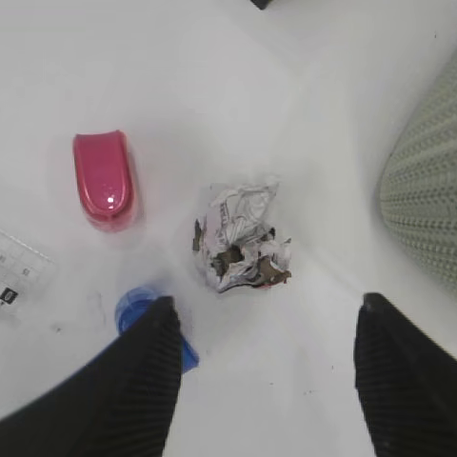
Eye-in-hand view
Query: What's the sideways correction so the jaws line up with the crumpled paper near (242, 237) (centimeters)?
Result: left 0.8
Query: Give me the in-plane correction for aiming the gripper at the basket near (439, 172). Give it in centimeters.
Result: right 6.1 / up 1.8
Query: How far forward of the tool tip is the crumpled paper, along the tool axis (centimeters)? Number only.
Result: 6.8
Query: If the gripper were to line up with the pink sharpener, would it shift left or right?
Result: left
Query: What forward distance along the approach axis separates the fingertips from the basket (centimeters)? Number only.
Result: 5.2
